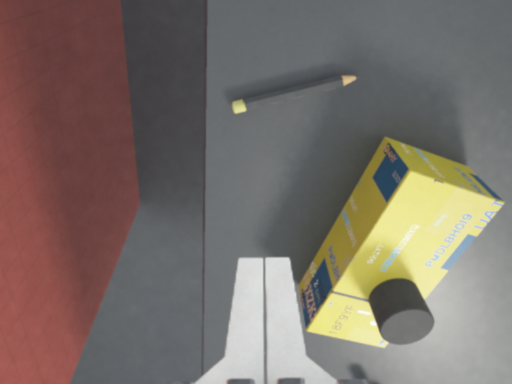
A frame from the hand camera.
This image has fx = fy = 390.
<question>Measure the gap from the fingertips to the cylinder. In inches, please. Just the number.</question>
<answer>7.8</answer>
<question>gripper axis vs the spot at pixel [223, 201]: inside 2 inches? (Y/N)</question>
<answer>N</answer>
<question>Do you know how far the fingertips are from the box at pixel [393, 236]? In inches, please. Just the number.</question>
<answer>7.4</answer>
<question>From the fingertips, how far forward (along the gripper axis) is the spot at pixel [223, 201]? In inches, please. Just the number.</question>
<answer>7.3</answer>
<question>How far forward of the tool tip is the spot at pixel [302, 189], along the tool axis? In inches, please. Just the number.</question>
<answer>7.4</answer>
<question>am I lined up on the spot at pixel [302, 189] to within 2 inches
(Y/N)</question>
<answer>N</answer>
